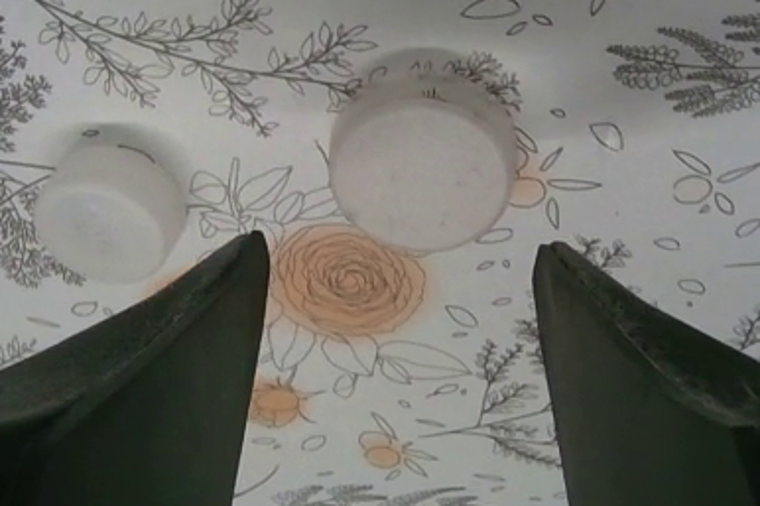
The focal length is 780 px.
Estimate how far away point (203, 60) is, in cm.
16.3
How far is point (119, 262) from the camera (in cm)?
17.9
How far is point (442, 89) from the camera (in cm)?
15.9
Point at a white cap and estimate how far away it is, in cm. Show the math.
Position in the image: (111, 213)
Endpoints: (53, 178), (171, 250)
Size in the image = √((171 - 53)² + (250 - 178)²) = 138 px
Actual size ≈ 3.0 cm
Distance = focal length × actual size / size in the image = 780 × 3.0 / 138 = 17.0 cm
